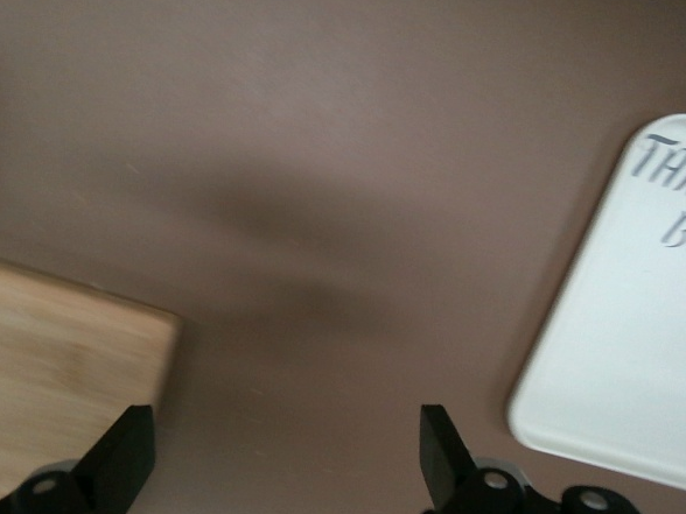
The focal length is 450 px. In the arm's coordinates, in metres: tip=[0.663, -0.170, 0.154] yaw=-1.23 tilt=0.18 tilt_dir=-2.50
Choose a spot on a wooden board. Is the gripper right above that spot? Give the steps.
Wooden board: pixel (47, 356)
Going straight down, the gripper lands at: (288, 273)
Error right in the picture ≈ -0.166 m
Error up in the picture ≈ -0.047 m
Picture right, in the arm's axes = (cos(yaw), sin(yaw)) = (cos(-1.23), sin(-1.23)) = (0.334, -0.942)
Picture up, in the arm's axes = (-sin(yaw), cos(yaw)) = (0.942, 0.334)
Move = error right × picture right + error up × picture up = -0.166 × (0.334, -0.942) + (-0.047) × (0.942, 0.334) = (-0.100, 0.141) m
Target = tip + move = (0.663, -0.170) + (-0.100, 0.141) = (0.563, -0.029) m
Distance to move = √((-0.100)² + 0.141²) = 0.173 m
Lined up (within 0.02 m)? 0.173 ≥ 0.02, so no
